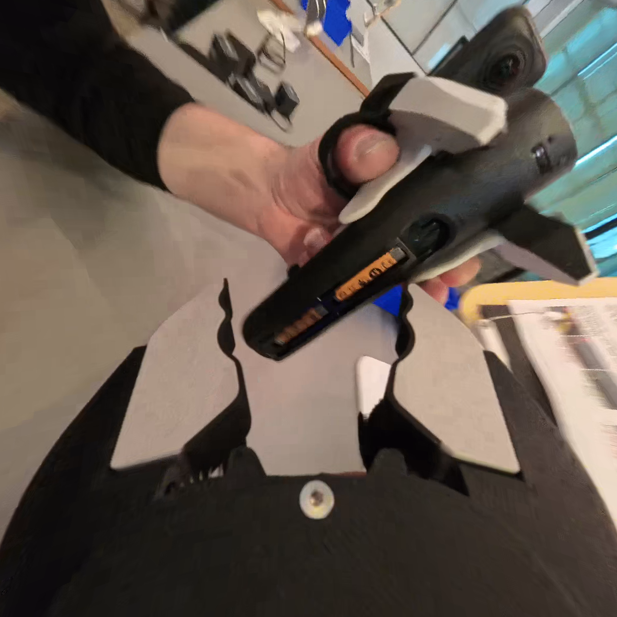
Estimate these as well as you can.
Camera-to-spot at pixel (91, 329) range? (in centimeters) 25.0
depth of the spot at pixel (382, 254)
(in centimeters) 12.9
So how far away from us is the spot at pixel (248, 219) in this picture? (in centimeters) 21.7
What's the range from the camera to the spot at pixel (67, 332)? (in centimeters) 24.0
I want to know how far the spot at pixel (333, 414) is from the spot at pixel (234, 34). (in centimeters) 116.6
What depth would a depth sensor at the camera report for the spot at pixel (333, 414)? (in centimeters) 35.9
Are the camera and the spot at pixel (234, 34) separated by more than 40 centimeters? Answer yes or no. Yes.
